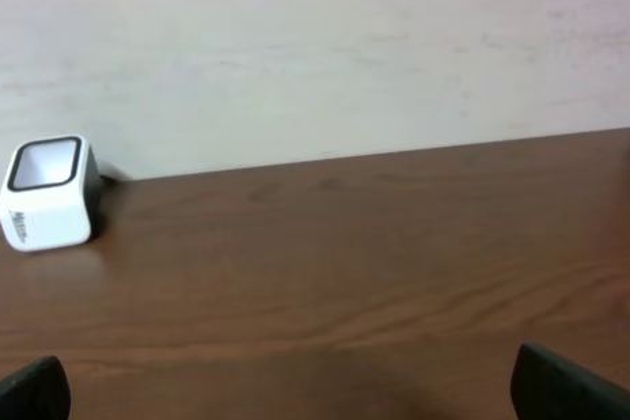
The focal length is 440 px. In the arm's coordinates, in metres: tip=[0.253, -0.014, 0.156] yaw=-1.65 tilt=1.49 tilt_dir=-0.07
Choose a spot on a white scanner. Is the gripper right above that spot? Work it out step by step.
White scanner: at (49, 193)
Spot straight below the gripper: below the image
Gap right in the image ≈ -0.247 m
Gap up in the image ≈ 0.334 m
Image right, in the arm's axes = (cos(yaw), sin(yaw)) = (cos(-1.65), sin(-1.65)) = (-0.079, -0.997)
Image up, in the arm's axes = (-sin(yaw), cos(yaw)) = (0.997, -0.079)
Move = gap right × image right + gap up × image up = -0.247 × (-0.079, -0.997) + 0.334 × (0.997, -0.079) = (0.353, 0.220) m
Target = tip + move = (0.253, -0.014) + (0.353, 0.220) = (0.606, 0.206) m
Distance to move = √(0.353² + 0.220²) = 0.416 m
Lined up (within 0.02 m)? 0.416 ≥ 0.02, so no
